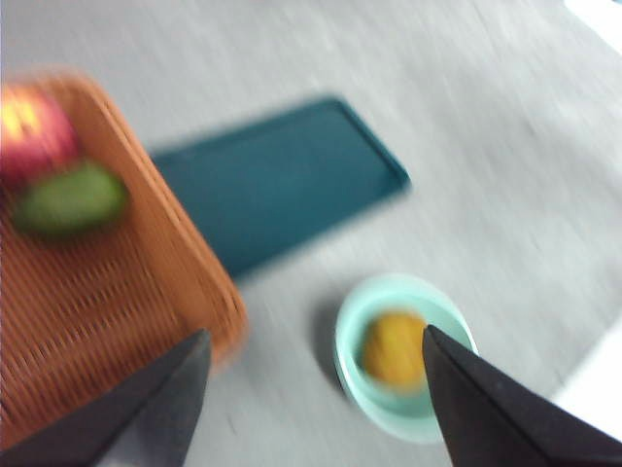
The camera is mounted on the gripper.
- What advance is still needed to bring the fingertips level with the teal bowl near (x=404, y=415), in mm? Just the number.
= 181
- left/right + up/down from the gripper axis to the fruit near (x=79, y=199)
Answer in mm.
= left by 179, then down by 21
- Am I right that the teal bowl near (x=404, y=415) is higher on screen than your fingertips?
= no
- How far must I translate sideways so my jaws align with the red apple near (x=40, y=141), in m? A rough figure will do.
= left by 0.21
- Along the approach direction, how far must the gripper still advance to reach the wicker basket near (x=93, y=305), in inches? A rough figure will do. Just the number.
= 8
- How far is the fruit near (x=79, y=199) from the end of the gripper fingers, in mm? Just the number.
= 278
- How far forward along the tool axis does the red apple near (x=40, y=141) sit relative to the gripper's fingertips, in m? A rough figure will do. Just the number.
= 0.23
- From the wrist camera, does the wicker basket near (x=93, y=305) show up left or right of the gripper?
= left
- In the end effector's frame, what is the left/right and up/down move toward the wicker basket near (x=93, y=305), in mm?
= left by 173, then down by 100
